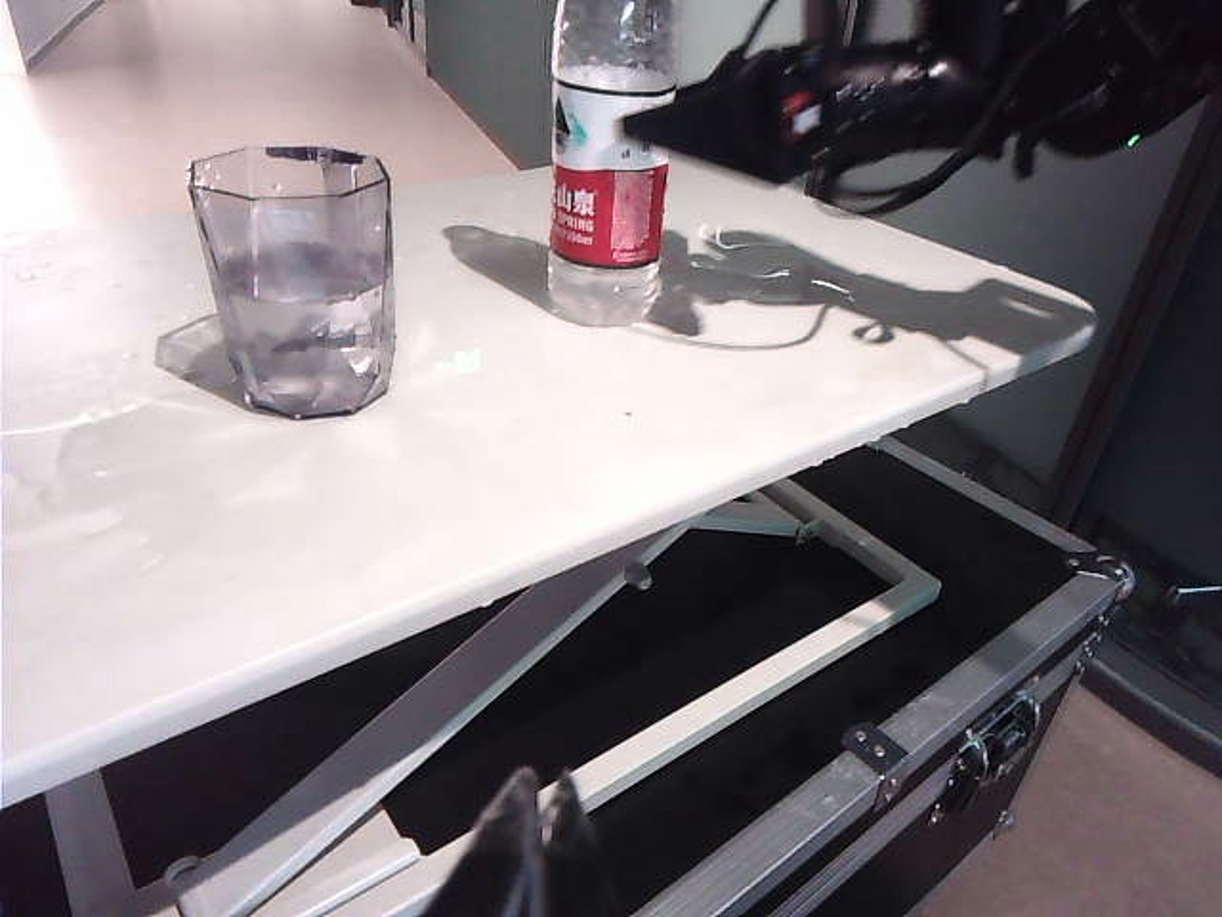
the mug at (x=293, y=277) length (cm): 12
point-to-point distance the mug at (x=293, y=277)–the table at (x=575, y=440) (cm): 14
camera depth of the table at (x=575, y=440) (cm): 40
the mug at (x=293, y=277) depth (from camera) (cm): 36
